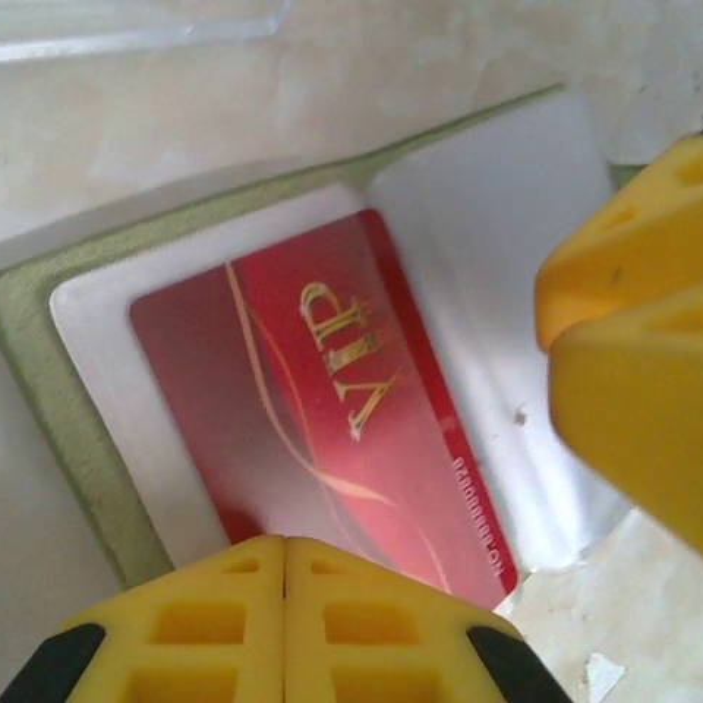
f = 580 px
Q1. In this wrist-cam shot, should you move up or down to point straight at the glossy red card at <305, 397>?
A1. Up from the camera's view.

Q2. Is the card holder at <19, 314> left or right of the robot hand?
A2. From what I can see, left.

Q3. how far sideways is the glossy red card at <305, 397> from the tool tip
Roughly is fine.
A3. Looks like 3 mm to the right.

Q4. Question for the scene: gripper goes 30 mm ahead in its facing direction — is the glossy red card at <305, 397> still beyond it?
A4. No.

Q5. In the gripper's camera frame: up or down to point at the card holder at <19, 314>?
A5. Needs to go up.

Q6. Camera distance of the card holder at <19, 314>? Roughly is fine.
A6. The camera is 88 mm from the card holder at <19, 314>.

